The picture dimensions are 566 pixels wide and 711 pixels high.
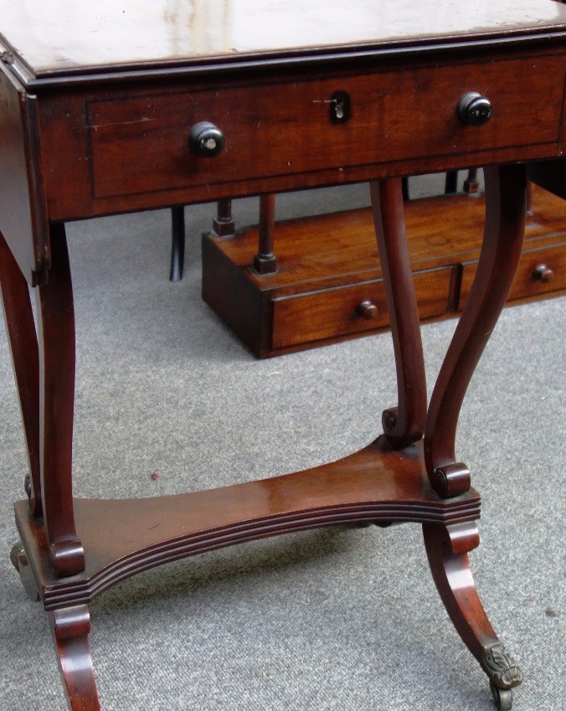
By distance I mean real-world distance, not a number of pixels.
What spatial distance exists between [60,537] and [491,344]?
1.34 metres

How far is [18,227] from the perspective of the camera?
1.11 m

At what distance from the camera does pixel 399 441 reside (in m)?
1.69

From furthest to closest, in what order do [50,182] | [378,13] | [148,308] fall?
[148,308]
[378,13]
[50,182]

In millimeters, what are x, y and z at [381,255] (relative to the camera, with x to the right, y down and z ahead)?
(145, -148, 1631)

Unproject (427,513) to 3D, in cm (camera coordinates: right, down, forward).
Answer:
(20, 22, 156)

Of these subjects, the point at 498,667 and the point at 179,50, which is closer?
the point at 179,50

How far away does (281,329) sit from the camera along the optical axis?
233 centimetres

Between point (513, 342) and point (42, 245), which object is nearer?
point (42, 245)

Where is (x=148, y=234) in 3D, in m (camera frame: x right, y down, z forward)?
(-0.36, -0.32, 2.94)

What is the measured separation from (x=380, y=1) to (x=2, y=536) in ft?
3.40

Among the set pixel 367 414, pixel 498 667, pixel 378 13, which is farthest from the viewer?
pixel 367 414

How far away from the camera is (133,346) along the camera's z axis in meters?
2.40

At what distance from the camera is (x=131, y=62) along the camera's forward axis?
1.03 meters

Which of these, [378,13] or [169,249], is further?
[169,249]

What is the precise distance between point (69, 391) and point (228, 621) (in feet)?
1.76

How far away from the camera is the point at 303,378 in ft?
7.48

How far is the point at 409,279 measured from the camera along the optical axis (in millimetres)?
1630

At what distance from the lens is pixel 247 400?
7.21 ft

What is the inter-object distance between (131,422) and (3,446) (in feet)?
0.81

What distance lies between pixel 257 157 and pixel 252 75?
81mm

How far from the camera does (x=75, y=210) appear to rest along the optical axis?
106cm

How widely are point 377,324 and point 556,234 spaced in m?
0.51
